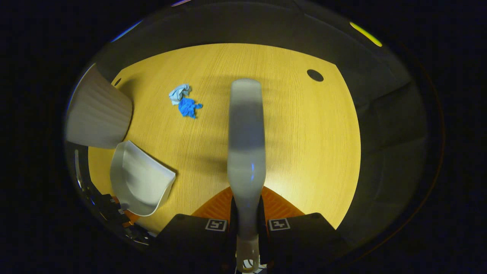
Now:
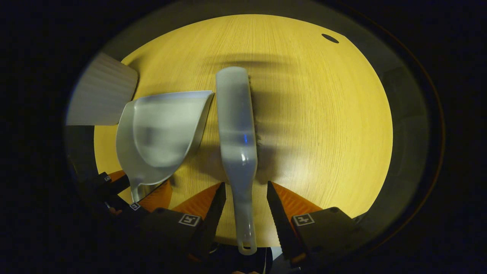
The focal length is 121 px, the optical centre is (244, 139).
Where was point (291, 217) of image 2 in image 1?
on the gripper
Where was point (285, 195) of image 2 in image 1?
on the gripper
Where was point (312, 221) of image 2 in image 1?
on the gripper
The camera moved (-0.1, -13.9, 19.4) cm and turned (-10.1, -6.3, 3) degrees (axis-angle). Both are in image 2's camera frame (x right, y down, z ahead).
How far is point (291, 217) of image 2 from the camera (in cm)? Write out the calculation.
Same point in image 1: it moves with the camera, so can't triangulate
Depth ≈ 6.4 cm
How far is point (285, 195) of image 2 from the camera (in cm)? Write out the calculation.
Same point in image 1: it moves with the camera, so can't triangulate
Depth ≈ 10.0 cm
